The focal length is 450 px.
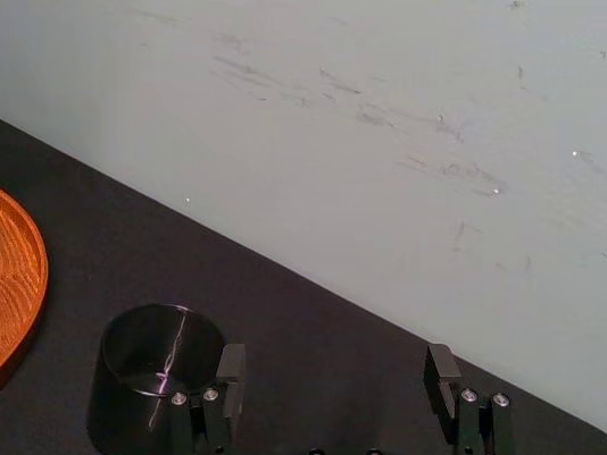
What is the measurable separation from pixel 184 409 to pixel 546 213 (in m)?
0.322

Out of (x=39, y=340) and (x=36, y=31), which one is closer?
(x=39, y=340)

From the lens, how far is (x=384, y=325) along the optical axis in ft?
1.381

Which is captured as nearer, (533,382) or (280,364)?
(280,364)

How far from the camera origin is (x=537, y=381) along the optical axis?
0.411 metres

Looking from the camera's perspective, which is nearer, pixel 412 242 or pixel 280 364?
pixel 280 364

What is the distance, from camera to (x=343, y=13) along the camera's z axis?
1.155ft

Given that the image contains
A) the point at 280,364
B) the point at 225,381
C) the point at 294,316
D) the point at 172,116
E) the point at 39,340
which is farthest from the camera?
the point at 172,116

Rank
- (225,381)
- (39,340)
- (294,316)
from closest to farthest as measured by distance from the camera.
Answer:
1. (225,381)
2. (39,340)
3. (294,316)

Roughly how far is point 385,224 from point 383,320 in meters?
0.095

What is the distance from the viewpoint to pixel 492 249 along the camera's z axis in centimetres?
38.0

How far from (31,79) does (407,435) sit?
502mm

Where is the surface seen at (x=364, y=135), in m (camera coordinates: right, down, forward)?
(0.052, -0.079, 0.382)

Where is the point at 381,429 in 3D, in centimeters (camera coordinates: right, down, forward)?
(5.5, 14.3, 31.3)

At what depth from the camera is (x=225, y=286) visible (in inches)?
15.52

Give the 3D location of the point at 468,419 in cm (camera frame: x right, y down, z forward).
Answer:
(5.5, 6.3, 14.5)

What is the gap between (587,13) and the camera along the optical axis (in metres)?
0.298

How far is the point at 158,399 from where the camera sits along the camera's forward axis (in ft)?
0.705

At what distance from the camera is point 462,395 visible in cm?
15.0

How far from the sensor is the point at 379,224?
1.333 ft

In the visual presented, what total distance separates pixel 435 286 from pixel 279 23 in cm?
27.0

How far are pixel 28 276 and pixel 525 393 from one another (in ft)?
1.416

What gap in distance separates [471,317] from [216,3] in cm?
36.0
